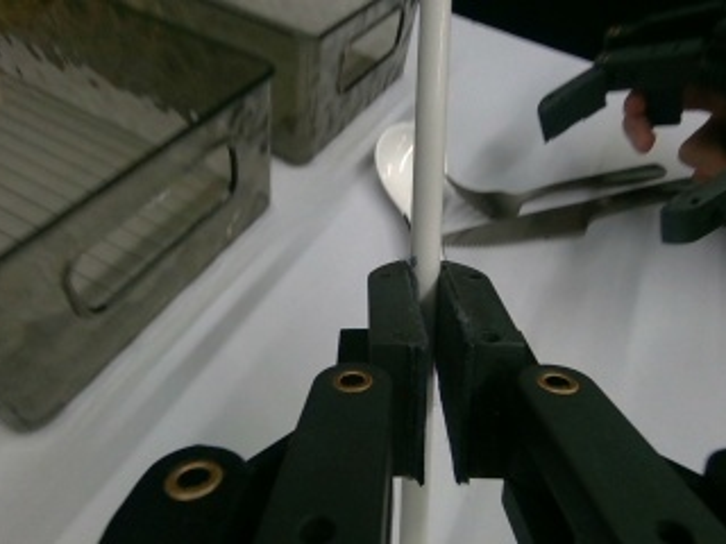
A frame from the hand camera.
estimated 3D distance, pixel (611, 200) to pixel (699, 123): 0.168 metres
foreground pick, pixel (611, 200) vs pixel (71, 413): pixel (71, 413)
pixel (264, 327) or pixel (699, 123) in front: pixel (264, 327)
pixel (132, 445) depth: 0.178 metres
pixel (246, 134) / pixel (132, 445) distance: 0.127 metres
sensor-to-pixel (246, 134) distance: 0.208 metres
